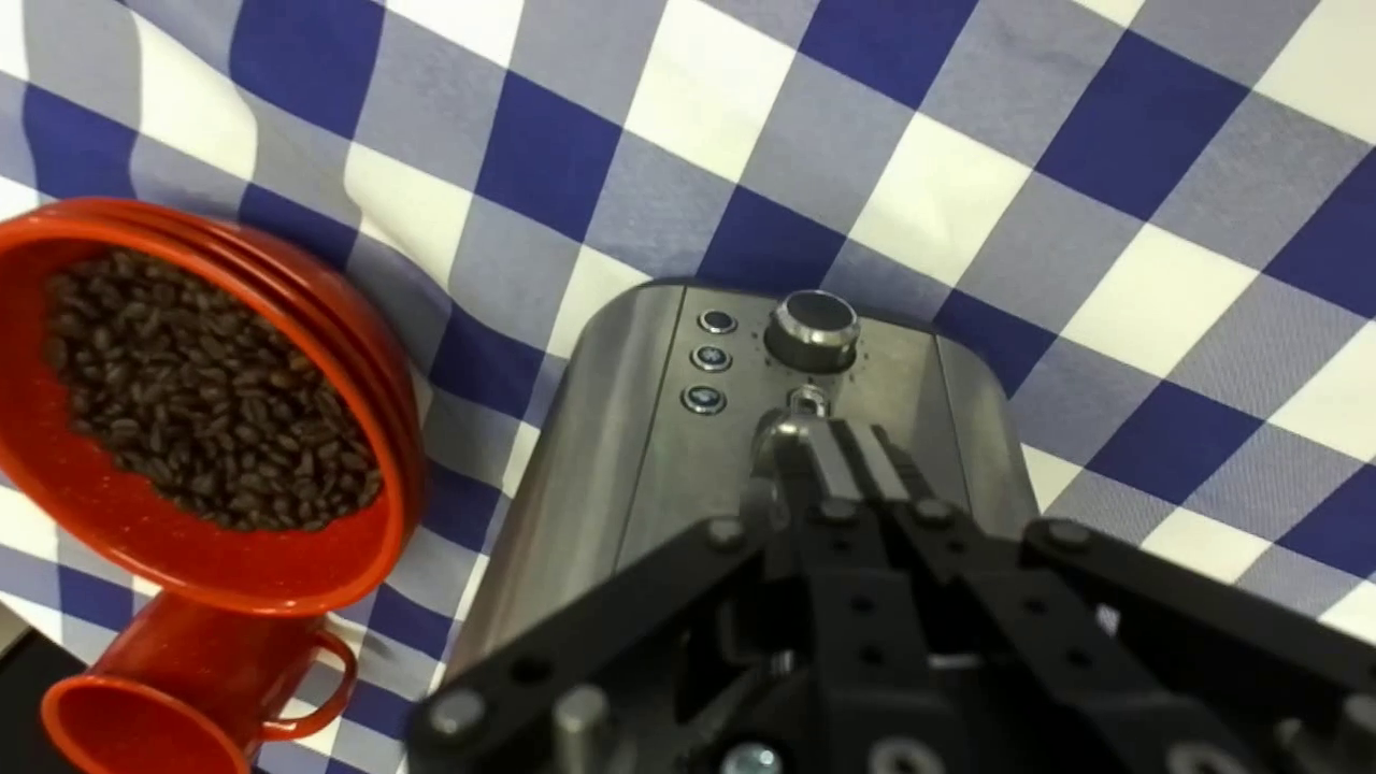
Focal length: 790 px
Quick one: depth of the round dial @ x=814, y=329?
The camera is separated from the round dial @ x=814, y=329 by 21.1 cm.
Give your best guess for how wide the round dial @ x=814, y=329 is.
The true width of the round dial @ x=814, y=329 is 2.4 cm.
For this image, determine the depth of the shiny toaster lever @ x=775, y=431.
Along the camera's viewing axis, the shiny toaster lever @ x=775, y=431 is 18.5 cm out.
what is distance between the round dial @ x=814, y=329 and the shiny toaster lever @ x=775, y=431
The distance separating the round dial @ x=814, y=329 and the shiny toaster lever @ x=775, y=431 is roughly 3.9 cm.
